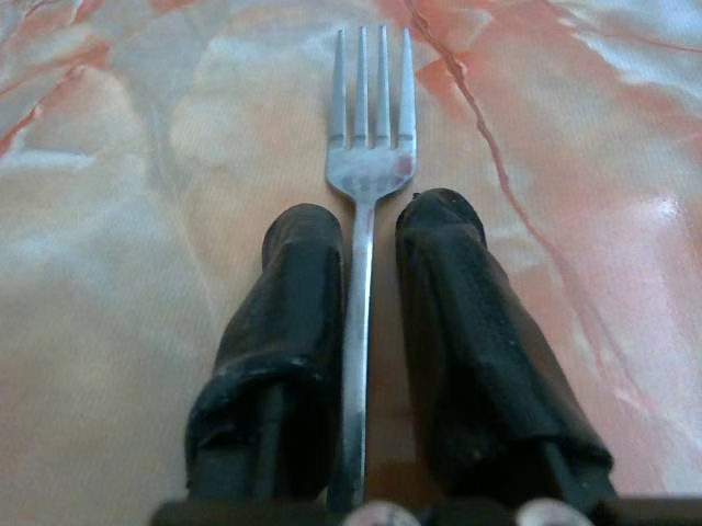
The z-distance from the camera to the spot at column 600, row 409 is 8 cm.
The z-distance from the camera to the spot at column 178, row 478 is 8 cm.
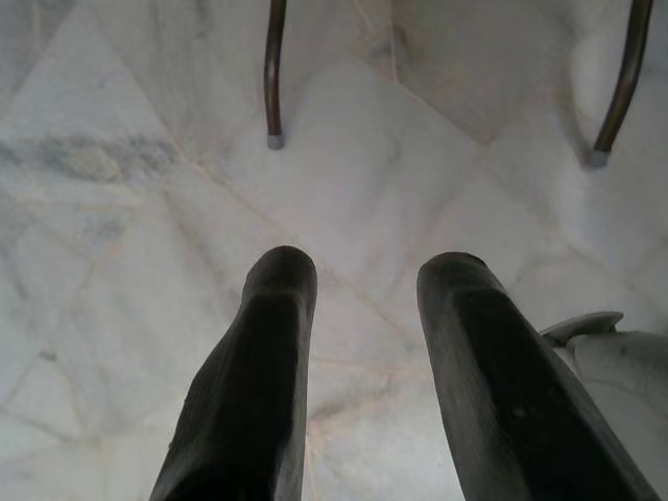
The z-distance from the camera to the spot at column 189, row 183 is 62 cm.
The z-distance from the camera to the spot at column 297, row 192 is 60 cm.
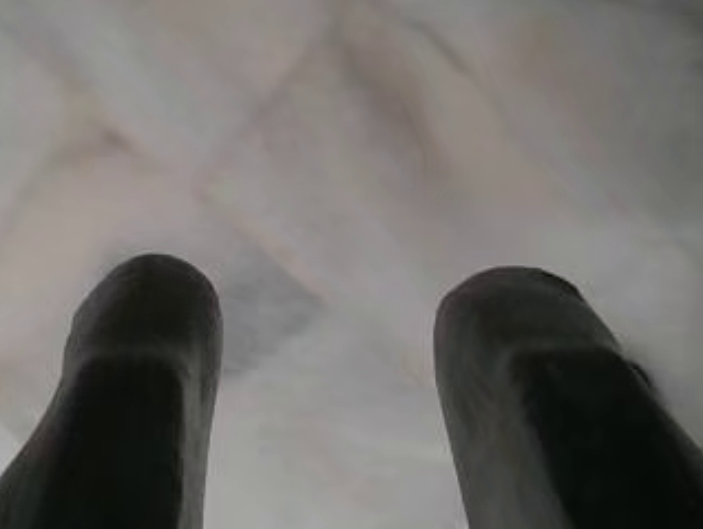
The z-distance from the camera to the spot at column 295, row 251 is 62 cm.
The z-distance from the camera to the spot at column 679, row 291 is 59 cm.
